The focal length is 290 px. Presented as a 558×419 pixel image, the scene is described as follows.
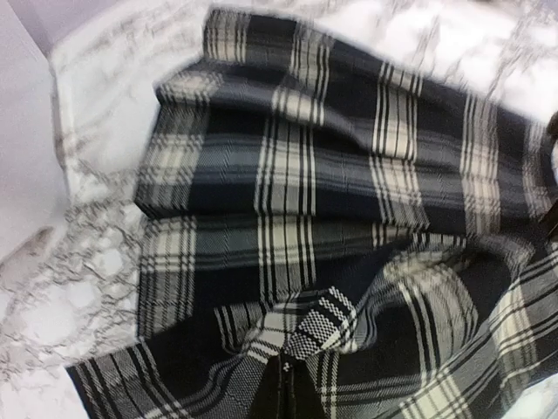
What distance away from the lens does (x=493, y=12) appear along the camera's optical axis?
0.950ft

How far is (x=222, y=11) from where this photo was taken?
27.0cm

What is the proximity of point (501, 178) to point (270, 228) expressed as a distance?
21.1 cm

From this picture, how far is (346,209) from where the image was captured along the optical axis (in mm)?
204

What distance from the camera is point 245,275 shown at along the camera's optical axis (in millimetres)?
200

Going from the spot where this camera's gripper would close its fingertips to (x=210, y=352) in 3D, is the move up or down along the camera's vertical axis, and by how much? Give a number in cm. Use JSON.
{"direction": "down", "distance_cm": 4.2}

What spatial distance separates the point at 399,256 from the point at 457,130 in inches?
5.07

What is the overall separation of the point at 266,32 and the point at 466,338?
30.5 centimetres

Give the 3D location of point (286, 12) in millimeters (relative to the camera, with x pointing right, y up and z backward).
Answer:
(2, 224, -273)

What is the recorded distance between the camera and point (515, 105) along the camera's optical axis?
248 millimetres

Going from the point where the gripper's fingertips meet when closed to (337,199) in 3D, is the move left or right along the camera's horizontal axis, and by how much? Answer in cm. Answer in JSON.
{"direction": "right", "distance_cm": 3.7}

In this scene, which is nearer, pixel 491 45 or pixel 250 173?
pixel 250 173

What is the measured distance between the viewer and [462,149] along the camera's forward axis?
0.722ft

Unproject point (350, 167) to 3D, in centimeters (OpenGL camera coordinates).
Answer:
(4.9, 3.6, -21.3)

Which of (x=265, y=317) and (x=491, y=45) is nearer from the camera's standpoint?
(x=265, y=317)

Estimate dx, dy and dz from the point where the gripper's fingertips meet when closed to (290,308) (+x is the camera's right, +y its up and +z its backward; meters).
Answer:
(0.003, -0.009, -0.097)

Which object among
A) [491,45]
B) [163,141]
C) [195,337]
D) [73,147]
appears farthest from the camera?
[491,45]

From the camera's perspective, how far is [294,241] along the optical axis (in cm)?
20.5

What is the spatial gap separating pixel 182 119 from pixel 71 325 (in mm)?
205

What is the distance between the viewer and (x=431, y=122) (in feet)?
0.74

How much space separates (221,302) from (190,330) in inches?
1.25

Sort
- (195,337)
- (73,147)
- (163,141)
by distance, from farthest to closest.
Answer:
(73,147)
(163,141)
(195,337)

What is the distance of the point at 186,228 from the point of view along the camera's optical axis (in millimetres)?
209

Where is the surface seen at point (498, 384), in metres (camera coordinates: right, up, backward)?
(0.155, -0.123, -0.150)

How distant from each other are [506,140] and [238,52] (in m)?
0.27

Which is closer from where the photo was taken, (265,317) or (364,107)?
(265,317)

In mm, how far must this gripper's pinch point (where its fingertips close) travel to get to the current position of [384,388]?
83
